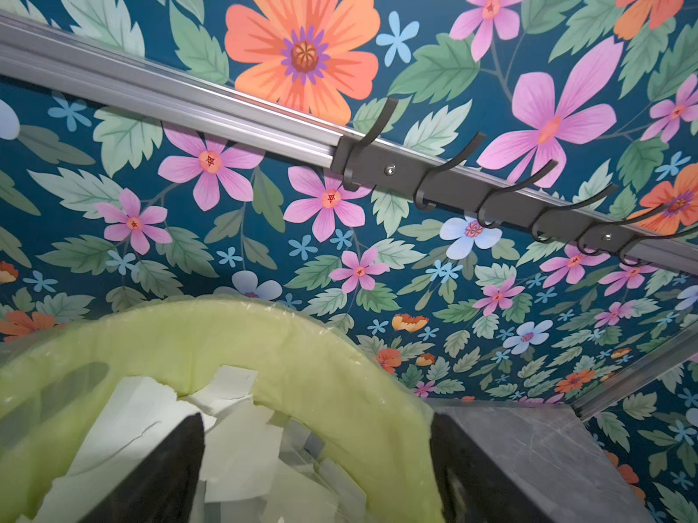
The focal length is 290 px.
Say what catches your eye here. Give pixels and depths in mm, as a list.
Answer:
- green liner (281, 334): 222 mm

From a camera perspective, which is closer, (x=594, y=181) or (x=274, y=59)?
(x=274, y=59)

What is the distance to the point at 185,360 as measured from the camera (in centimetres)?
21.5

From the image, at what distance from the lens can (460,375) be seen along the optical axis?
0.617m

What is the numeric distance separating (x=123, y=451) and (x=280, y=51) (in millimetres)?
304

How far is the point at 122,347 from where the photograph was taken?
175 millimetres

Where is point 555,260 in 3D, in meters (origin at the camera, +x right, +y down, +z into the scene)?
(0.299, -0.001, 0.460)

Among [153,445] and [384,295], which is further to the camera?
[384,295]

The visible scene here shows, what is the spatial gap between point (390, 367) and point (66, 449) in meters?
0.459

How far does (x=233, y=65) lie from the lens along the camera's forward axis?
0.226 m

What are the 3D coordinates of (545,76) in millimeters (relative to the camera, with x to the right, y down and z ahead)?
(177, -158, 286)

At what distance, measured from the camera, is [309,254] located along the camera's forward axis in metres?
0.355

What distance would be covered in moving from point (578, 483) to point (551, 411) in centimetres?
14.8

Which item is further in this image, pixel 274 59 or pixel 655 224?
pixel 655 224

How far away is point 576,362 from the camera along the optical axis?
2.211 feet

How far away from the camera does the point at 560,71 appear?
0.940 ft

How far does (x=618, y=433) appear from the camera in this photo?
748 mm

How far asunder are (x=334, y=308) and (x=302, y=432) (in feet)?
0.586
